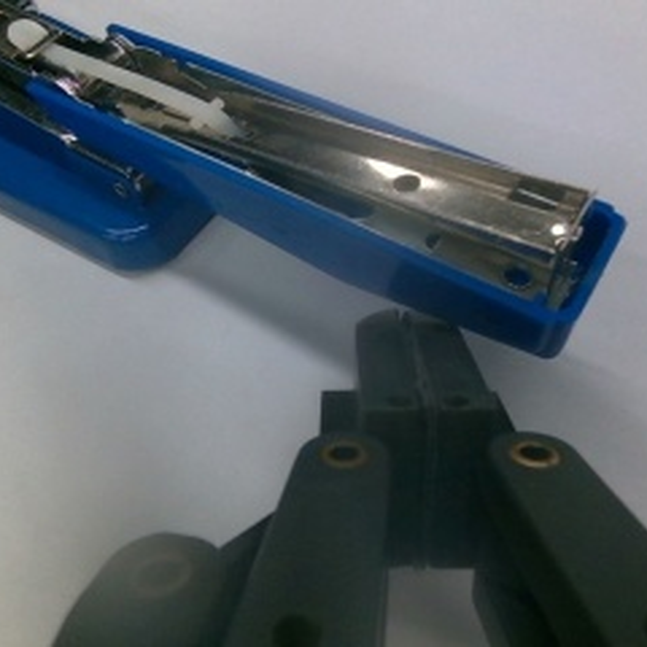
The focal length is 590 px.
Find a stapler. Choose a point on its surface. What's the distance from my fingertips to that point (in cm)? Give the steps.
Where the fingertips would meet: pixel (395, 356), depth ≈ 11.2 cm
Stapler: pixel (117, 138), depth ≈ 11.2 cm
Ahead = object depth − fingertip depth = 11.2 − 11.2 = 0.0 cm
Right of the fingertips ≈ -5.3 cm
Down from the fingertips ≈ -4.2 cm
Distance = √(ahead² + right² + down²) = √(0.0² + (-5.3)² + (-4.2)²) = 6.8 cm
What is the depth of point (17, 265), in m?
0.133
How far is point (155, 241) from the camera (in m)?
0.125
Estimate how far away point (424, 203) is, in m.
0.090
